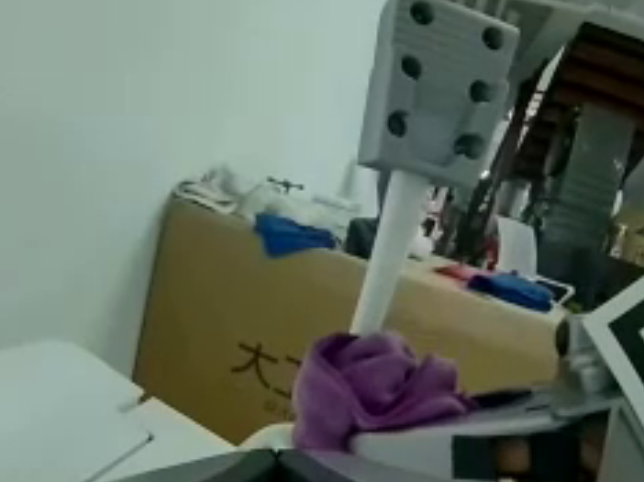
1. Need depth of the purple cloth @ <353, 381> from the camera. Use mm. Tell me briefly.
The camera is separated from the purple cloth @ <353, 381> by 198 mm.
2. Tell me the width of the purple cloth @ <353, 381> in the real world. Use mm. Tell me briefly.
Width-wise, the purple cloth @ <353, 381> comes in at 50 mm.
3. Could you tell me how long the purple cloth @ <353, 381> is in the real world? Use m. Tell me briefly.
The length of the purple cloth @ <353, 381> is about 0.081 m.
